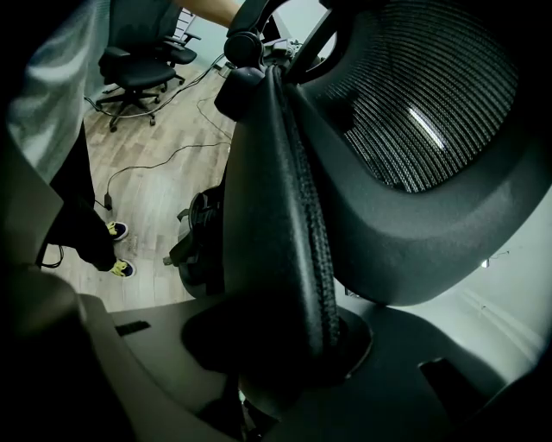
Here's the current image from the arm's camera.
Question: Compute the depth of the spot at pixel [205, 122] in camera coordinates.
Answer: 120.0 centimetres

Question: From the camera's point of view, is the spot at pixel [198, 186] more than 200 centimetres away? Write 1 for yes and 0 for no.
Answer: 0

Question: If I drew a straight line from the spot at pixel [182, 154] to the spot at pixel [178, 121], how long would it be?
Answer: 44.3 centimetres

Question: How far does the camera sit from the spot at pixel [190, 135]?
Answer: 102.8 centimetres

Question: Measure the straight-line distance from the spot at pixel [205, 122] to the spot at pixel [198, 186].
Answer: 89.9 centimetres

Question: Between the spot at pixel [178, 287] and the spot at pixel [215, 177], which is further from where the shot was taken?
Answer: the spot at pixel [215, 177]

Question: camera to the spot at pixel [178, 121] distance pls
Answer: 94.5 centimetres

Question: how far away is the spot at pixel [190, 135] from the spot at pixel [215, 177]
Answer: 53.8 centimetres

